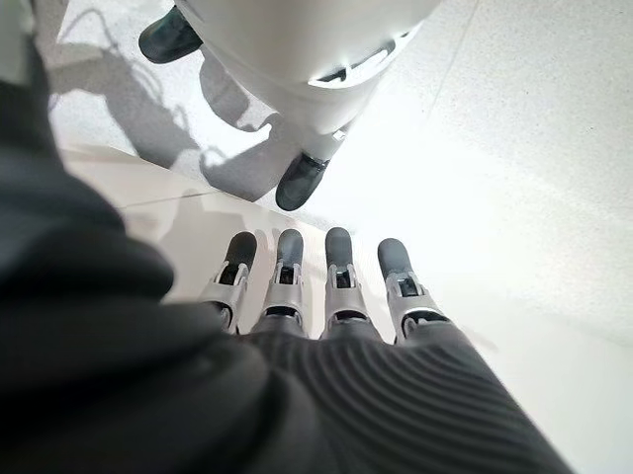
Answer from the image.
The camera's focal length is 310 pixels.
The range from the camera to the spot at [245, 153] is 0.553 m.
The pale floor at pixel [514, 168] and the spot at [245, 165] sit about 0.485 m from each other.
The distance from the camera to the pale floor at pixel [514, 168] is 0.572 m.
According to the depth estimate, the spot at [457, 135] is 0.565 m from the camera.
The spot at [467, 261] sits 0.598 m from the camera.
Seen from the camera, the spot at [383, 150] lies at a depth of 0.568 m.
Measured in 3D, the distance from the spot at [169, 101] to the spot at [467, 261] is 0.612 m.
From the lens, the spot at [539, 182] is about 0.574 m away.
